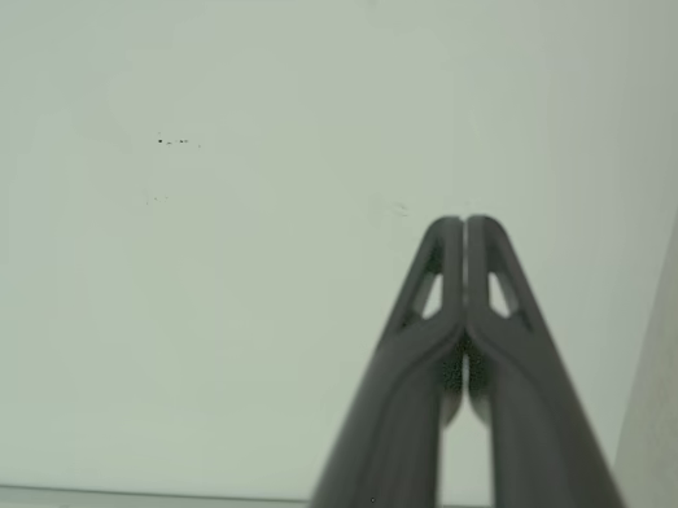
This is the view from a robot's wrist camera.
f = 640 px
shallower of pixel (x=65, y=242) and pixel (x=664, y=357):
pixel (x=664, y=357)
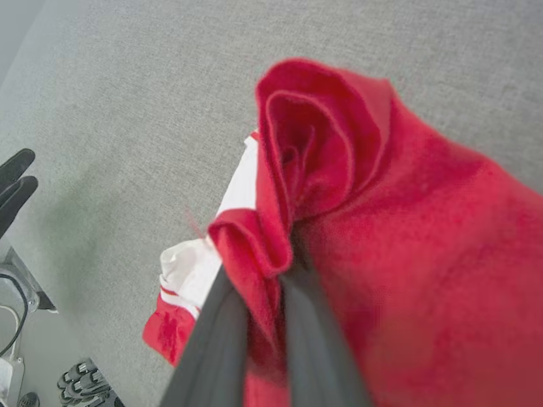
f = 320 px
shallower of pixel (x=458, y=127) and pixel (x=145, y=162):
pixel (x=458, y=127)
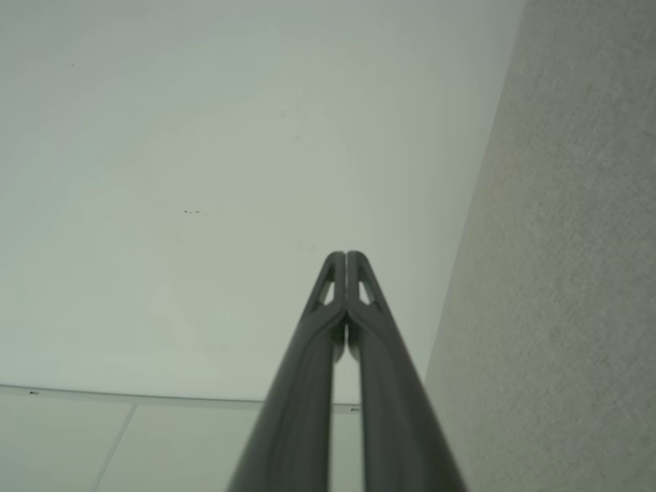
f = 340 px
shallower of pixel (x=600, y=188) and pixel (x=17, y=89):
pixel (x=600, y=188)
